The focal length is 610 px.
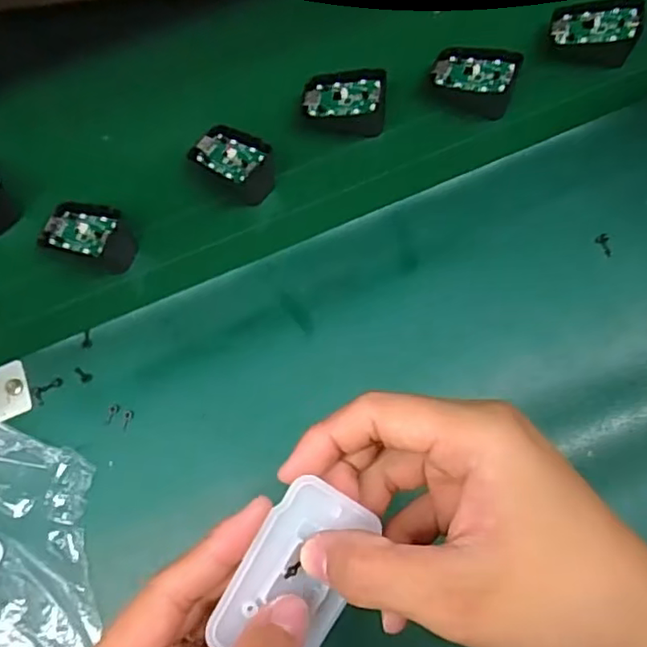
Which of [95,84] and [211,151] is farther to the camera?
[95,84]

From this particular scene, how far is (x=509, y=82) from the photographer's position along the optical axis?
1.563 ft

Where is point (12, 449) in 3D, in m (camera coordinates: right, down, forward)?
(-0.208, 0.084, 0.410)

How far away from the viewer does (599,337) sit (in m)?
0.437

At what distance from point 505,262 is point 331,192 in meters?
0.146

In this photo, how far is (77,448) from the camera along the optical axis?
42.1cm

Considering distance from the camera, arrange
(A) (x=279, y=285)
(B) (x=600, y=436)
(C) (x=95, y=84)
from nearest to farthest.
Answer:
(B) (x=600, y=436), (A) (x=279, y=285), (C) (x=95, y=84)

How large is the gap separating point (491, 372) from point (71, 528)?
0.305m

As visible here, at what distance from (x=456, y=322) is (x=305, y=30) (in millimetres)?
318

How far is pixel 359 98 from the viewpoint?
19.15 inches

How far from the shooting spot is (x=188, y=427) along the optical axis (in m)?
0.428

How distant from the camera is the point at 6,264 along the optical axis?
484 mm

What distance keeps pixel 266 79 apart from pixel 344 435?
0.419 m

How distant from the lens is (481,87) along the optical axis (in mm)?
488

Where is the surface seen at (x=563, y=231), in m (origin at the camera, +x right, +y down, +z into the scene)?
(0.182, -0.070, 0.466)

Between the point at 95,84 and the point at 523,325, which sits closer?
the point at 523,325

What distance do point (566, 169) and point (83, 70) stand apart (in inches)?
17.33

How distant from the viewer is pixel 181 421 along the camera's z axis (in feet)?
1.406

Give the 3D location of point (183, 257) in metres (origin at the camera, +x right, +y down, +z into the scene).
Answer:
(-0.110, -0.052, 0.479)

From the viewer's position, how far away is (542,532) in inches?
7.63

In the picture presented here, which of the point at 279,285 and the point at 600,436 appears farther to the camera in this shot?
the point at 279,285

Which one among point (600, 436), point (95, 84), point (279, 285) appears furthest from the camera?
point (95, 84)

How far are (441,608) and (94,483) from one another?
296mm
